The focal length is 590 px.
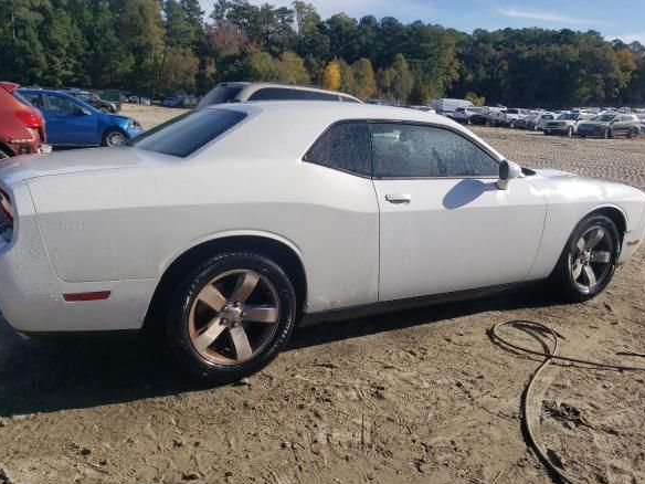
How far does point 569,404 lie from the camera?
3196 millimetres

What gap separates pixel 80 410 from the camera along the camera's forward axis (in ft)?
9.55

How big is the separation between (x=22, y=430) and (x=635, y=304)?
14.9 ft

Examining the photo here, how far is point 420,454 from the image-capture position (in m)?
2.71

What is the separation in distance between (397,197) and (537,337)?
1508 millimetres

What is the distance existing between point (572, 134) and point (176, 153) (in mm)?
37766

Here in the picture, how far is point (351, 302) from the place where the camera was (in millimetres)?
3531

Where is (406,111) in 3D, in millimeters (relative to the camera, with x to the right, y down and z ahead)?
(572, -886, 4008)

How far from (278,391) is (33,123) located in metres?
6.64

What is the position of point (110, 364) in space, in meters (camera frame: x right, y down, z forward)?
(-1.23, 0.71, 3.40)

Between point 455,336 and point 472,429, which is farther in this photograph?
point 455,336

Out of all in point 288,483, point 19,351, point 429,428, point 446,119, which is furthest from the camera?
point 446,119

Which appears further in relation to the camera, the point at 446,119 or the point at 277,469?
the point at 446,119

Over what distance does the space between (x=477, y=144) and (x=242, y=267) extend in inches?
77.4

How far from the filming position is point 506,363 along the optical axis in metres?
3.69

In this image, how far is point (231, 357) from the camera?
3.22 m

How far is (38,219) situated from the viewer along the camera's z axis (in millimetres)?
2677

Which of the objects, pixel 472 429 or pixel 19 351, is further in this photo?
pixel 19 351

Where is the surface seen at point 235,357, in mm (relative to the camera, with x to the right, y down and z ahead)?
(-475, 632, 3210)

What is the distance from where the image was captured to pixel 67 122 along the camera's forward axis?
1324cm

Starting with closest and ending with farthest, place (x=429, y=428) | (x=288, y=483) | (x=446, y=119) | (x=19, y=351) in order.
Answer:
(x=288, y=483) → (x=429, y=428) → (x=19, y=351) → (x=446, y=119)

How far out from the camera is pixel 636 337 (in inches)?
165

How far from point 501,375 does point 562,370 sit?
40 cm
